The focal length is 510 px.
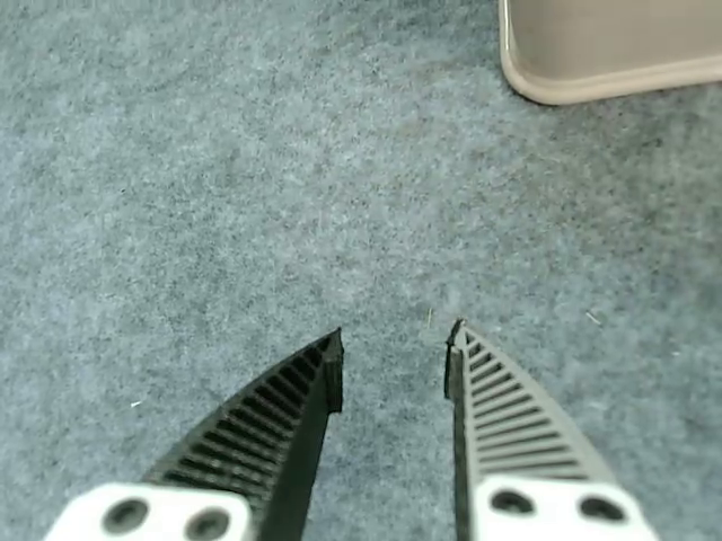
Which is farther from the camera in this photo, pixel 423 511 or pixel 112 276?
pixel 112 276

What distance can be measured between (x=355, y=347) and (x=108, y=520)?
8.7 centimetres

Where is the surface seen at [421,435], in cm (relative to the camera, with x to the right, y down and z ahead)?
(1.7, 4.5, 13.9)

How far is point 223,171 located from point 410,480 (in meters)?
0.117

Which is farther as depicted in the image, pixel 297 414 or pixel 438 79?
pixel 438 79

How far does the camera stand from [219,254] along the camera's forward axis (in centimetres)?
17.2

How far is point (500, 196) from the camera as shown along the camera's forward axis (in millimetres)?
145

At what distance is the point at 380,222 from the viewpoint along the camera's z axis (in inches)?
6.13

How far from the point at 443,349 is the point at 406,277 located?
2.4 centimetres

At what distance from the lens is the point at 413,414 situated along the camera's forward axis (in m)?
0.141

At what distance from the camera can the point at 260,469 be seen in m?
0.084

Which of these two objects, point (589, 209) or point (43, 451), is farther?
point (43, 451)

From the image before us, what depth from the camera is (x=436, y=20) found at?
16.4 cm

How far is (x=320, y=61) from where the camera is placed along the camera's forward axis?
0.175m

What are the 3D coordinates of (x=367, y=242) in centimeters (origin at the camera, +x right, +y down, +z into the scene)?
(0.2, -0.9, 15.6)

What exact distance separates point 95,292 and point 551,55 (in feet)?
0.552

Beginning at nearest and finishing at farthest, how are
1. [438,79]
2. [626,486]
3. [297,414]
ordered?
[297,414] < [626,486] < [438,79]

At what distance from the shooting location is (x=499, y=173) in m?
0.147

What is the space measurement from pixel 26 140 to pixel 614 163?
225 millimetres

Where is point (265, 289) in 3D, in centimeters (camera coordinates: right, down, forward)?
(-3.0, 0.6, 16.4)

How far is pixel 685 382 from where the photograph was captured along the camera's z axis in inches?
4.78

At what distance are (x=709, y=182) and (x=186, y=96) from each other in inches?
6.72

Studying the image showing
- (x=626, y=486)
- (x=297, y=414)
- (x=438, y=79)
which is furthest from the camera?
(x=438, y=79)
